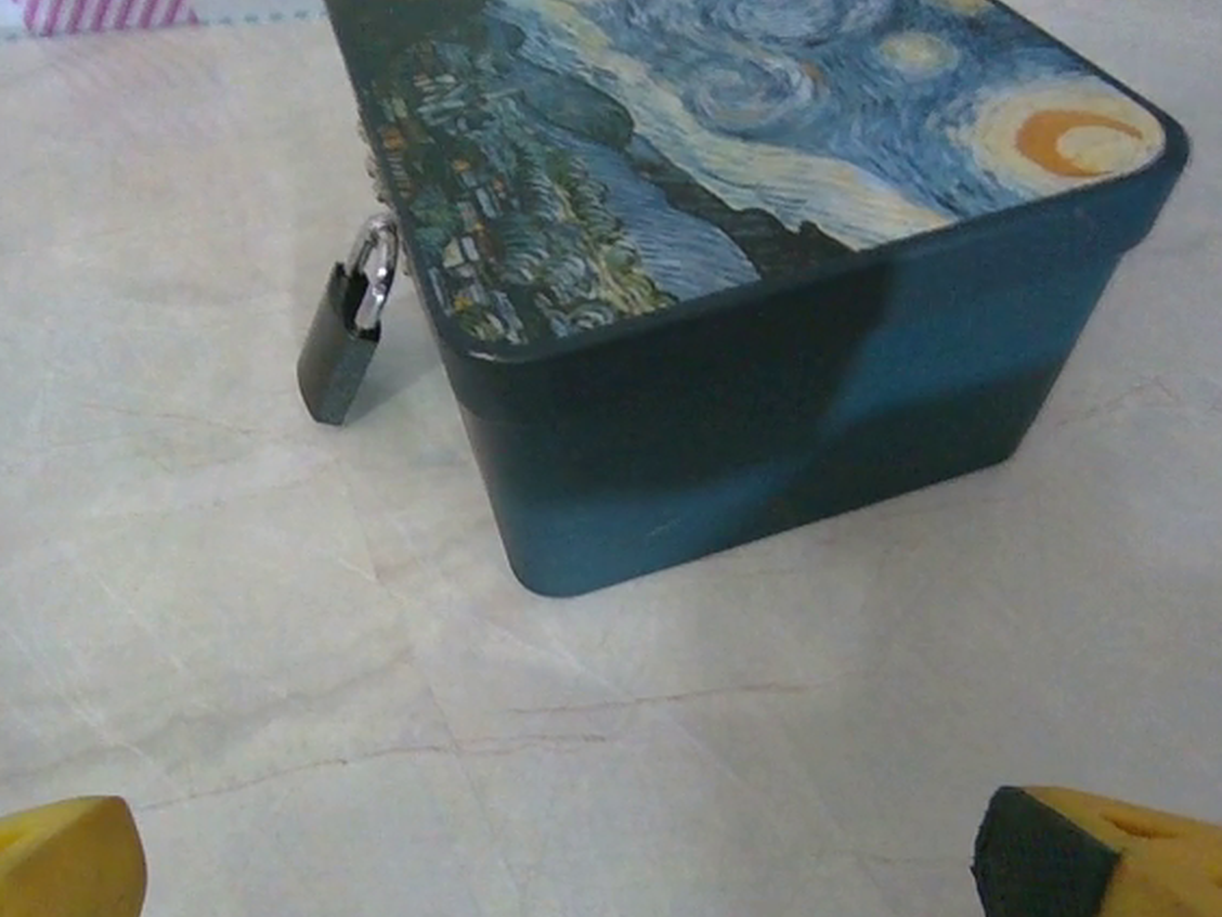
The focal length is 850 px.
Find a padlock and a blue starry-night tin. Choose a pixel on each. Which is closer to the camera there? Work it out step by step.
Padlock: pixel (341, 343), depth ≈ 20.4 cm
Blue starry-night tin: pixel (776, 256), depth ≈ 13.2 cm
Compare the depths: 13.2 < 20.4
Closer to the camera: blue starry-night tin
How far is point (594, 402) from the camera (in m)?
0.136
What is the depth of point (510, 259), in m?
0.138
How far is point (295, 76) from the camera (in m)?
0.340
